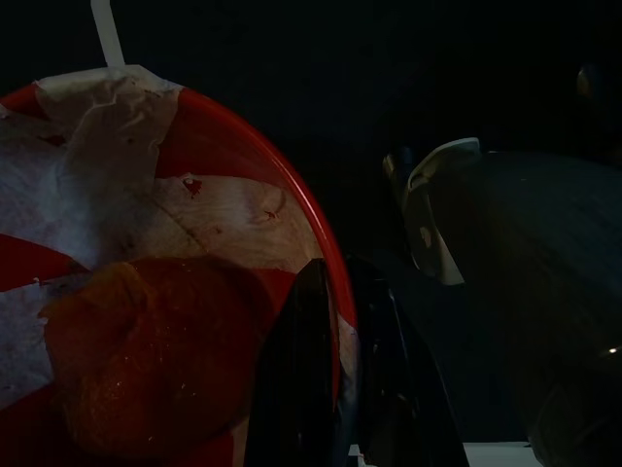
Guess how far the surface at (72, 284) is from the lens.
0.140 m.

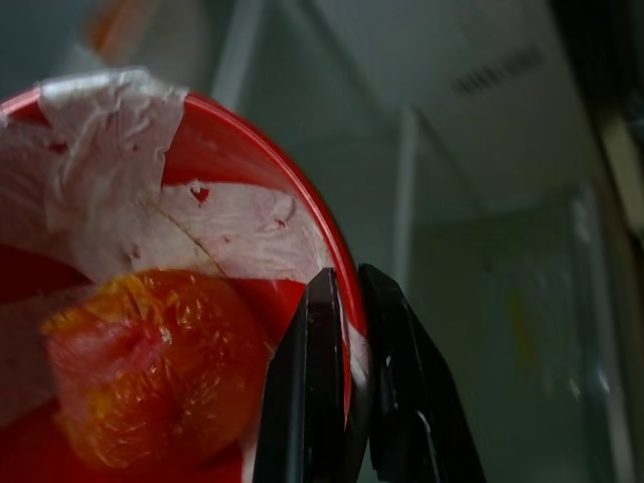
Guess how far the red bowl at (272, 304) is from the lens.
0.137 m.

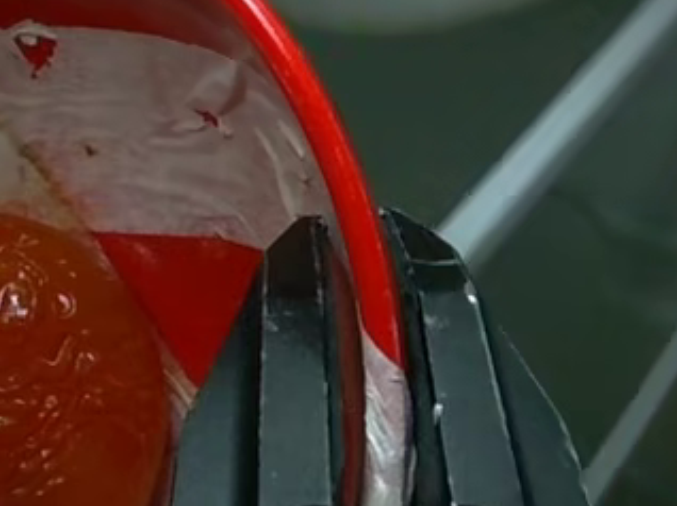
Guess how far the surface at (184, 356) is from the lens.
0.135 m.

